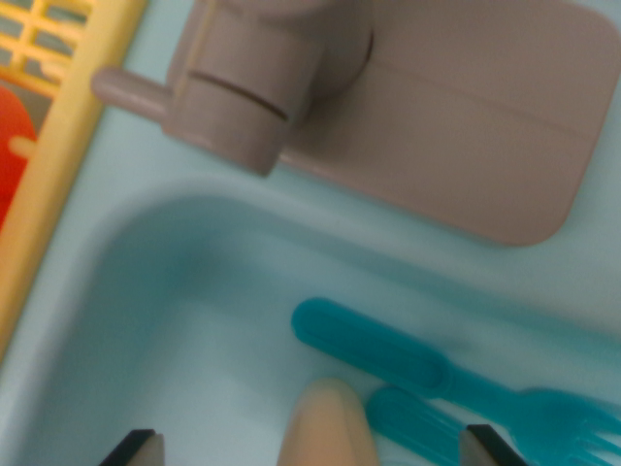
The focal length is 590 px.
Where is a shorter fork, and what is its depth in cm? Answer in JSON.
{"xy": [417, 425], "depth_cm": 18.6}
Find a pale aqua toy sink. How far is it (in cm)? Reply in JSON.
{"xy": [146, 291], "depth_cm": 16.7}
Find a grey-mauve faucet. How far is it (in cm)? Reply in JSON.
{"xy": [247, 87], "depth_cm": 8.3}
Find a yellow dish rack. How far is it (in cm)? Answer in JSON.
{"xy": [59, 125], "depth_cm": 12.9}
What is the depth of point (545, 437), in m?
0.18
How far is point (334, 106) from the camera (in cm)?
11.6
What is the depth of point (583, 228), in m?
0.13
